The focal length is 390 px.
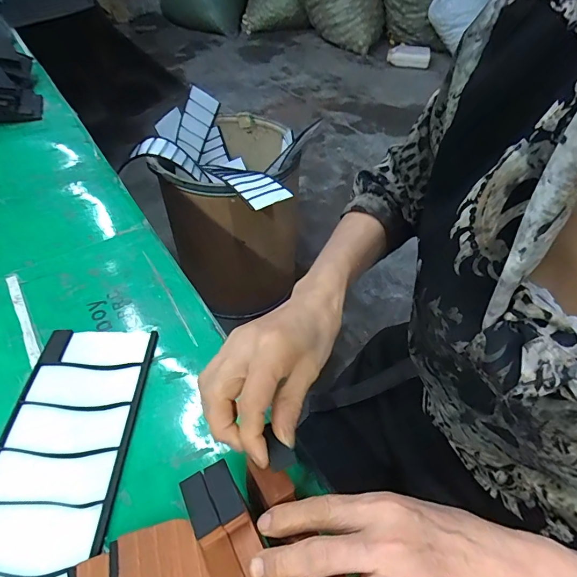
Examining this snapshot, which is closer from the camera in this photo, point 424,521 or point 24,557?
point 424,521

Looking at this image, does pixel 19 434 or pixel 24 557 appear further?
pixel 19 434

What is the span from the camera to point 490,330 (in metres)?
0.208

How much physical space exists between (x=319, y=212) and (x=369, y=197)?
135.2 cm

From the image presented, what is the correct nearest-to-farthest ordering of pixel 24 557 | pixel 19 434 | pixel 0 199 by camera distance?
1. pixel 24 557
2. pixel 19 434
3. pixel 0 199

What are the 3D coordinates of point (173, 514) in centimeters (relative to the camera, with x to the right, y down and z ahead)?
(-8.0, 15.8, 27.1)

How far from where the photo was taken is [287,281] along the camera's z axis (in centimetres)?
119.8

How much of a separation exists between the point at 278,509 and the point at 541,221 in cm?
21.0

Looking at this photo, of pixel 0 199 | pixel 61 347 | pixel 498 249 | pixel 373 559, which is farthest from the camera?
pixel 0 199

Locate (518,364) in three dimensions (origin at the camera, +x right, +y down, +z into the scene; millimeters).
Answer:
(116, 38, 195)

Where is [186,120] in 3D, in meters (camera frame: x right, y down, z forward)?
(-0.276, -0.457, 1.051)

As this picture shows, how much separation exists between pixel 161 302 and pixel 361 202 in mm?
226

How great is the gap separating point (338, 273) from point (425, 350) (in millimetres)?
85

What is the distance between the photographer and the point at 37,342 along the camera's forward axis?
0.360 meters

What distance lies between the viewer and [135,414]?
0.320 m

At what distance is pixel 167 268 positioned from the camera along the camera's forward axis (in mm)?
440

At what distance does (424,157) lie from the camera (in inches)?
12.26

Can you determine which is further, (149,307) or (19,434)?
(149,307)

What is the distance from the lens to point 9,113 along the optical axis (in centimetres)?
66.4

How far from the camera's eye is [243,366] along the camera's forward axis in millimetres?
243

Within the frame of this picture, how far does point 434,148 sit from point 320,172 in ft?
5.273

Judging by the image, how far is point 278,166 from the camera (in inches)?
36.62

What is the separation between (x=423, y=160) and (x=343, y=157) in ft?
5.906
